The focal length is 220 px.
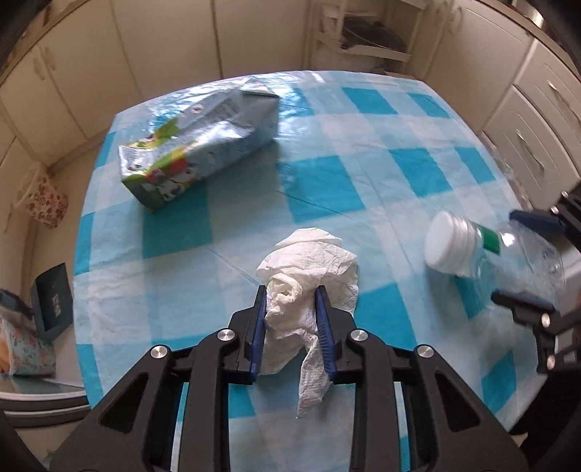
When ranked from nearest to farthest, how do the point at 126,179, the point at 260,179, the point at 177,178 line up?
the point at 126,179
the point at 177,178
the point at 260,179

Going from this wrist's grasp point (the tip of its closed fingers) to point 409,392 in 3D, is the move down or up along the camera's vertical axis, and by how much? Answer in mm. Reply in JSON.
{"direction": "down", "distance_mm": 20}

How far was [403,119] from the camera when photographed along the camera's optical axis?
21.3 cm

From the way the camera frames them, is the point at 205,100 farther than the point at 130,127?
No

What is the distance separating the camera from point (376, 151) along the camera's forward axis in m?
0.19

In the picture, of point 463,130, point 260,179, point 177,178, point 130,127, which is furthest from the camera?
point 463,130

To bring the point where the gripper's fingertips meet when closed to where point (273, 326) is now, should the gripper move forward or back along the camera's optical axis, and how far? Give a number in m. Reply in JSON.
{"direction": "back", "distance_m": 0.028}

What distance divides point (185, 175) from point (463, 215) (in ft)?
0.78

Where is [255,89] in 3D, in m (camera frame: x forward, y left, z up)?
(0.139, 0.025, 0.108)

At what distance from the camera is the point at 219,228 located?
0.480 ft

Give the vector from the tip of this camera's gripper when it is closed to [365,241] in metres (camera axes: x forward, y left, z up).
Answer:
(0.018, -0.052, 0.031)

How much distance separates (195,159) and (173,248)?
0.201 ft

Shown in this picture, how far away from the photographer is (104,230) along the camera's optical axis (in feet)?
0.45

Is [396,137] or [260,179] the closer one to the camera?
[260,179]

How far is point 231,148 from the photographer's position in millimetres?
142

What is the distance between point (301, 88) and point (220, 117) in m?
0.13

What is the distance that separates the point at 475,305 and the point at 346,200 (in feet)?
0.47

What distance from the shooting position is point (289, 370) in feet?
0.37

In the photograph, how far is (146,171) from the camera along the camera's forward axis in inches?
4.63

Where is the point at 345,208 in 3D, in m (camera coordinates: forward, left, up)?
(0.158, -0.041, 0.020)

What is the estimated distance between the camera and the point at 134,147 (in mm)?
128

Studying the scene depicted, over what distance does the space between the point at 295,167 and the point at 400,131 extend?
13.3 centimetres

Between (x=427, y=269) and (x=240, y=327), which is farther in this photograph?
(x=427, y=269)

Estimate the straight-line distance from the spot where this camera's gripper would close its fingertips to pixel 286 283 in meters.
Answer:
0.03

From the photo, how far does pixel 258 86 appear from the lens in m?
0.14

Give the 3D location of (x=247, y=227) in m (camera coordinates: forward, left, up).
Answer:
(0.148, 0.028, 0.006)

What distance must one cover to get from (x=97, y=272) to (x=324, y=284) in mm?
166
